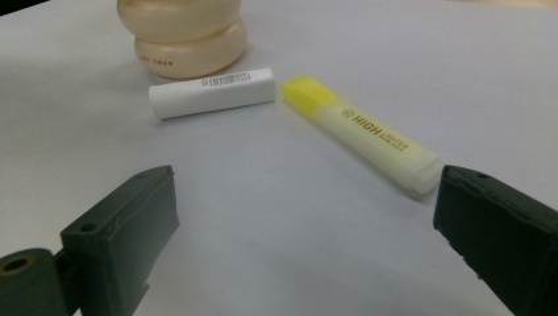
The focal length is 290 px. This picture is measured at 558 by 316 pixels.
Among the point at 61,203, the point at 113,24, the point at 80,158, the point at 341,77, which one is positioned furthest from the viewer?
the point at 113,24

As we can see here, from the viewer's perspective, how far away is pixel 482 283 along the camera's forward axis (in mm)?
114

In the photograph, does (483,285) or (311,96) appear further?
(311,96)

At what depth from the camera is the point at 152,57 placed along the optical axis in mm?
231

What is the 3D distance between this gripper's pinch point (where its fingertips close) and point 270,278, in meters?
0.049

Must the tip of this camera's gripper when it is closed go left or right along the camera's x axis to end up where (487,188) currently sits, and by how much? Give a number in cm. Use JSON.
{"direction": "right", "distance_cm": 4.4}

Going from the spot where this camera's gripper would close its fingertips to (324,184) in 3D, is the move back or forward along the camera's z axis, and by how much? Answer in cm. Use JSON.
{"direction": "forward", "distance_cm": 4.4}

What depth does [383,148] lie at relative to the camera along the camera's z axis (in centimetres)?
15.4

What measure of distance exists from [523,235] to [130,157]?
195mm

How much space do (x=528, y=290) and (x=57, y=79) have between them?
0.357 m

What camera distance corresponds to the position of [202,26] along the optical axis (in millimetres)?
218

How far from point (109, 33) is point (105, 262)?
37.4 centimetres

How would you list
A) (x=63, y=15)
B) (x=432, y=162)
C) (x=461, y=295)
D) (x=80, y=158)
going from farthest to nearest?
(x=63, y=15), (x=80, y=158), (x=432, y=162), (x=461, y=295)

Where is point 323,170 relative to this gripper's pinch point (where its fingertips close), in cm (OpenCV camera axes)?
(1.7, 0.1, 5.1)

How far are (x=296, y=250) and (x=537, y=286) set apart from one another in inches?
3.38

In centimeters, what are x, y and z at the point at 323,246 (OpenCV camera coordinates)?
(2.0, 4.1, 13.1)

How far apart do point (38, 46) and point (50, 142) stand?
21.6 centimetres

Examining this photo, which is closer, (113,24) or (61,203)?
(61,203)

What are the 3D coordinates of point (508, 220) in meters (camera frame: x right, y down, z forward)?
(0.053, 0.014, 0.065)

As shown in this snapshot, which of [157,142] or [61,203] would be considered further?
[157,142]

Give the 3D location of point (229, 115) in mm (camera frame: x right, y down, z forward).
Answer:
(-35, -31, 208)

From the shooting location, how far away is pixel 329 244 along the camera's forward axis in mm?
132

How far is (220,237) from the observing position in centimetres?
13.9

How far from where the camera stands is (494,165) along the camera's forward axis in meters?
0.156

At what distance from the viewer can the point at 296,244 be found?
13.4cm

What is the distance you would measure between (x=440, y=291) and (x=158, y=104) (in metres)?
0.191

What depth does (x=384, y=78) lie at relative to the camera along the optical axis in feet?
0.739
